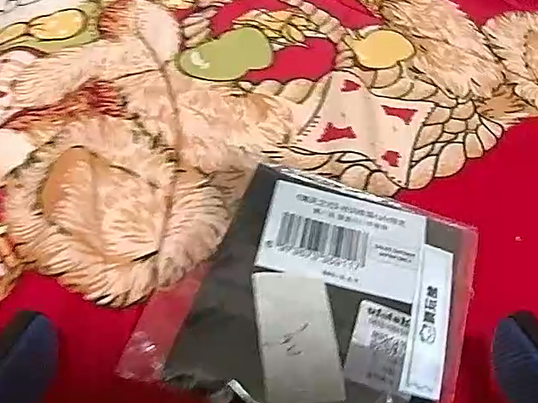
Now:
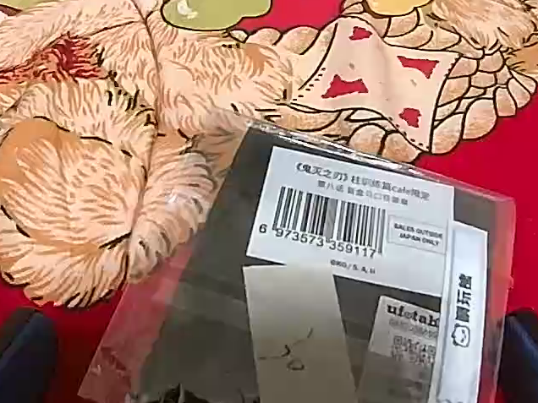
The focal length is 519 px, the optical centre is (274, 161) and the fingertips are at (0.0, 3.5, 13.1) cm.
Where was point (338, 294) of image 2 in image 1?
[328, 297]
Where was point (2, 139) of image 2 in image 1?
[44, 173]
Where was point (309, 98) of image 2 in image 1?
[306, 142]
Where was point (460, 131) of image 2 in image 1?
[433, 170]
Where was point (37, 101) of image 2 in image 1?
[72, 136]
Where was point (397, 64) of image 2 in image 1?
[381, 112]
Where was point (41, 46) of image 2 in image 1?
[71, 89]
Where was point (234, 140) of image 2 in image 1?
[244, 176]
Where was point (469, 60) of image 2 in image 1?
[443, 109]
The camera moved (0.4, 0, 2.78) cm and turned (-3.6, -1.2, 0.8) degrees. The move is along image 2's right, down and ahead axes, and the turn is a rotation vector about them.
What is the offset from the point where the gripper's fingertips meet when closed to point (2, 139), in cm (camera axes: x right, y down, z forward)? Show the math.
Match in image 1: (44, 173)
Lens distortion: too large to triangulate
Depth ≈ 13.7 cm
Right of the camera ≈ -7.9 cm
Down from the camera ≈ -0.6 cm
From the fingertips = (right, down, depth) - fingertips = (-7.9, -0.6, 13.7) - (0.0, 3.5, 13.1) = (-7.9, -4.1, 0.6) cm
Between the fingers? no
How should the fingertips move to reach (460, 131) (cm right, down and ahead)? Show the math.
Match in image 1: (433, 170)
Lens distortion: too large to triangulate
Depth ≈ 13.9 cm
Right of the camera ≈ 5.2 cm
Down from the camera ≈ -0.8 cm
From the fingertips = (right, down, depth) - fingertips = (5.2, -0.8, 13.9) - (0.0, 3.5, 13.1) = (5.2, -4.3, 0.8) cm
Between the fingers? no
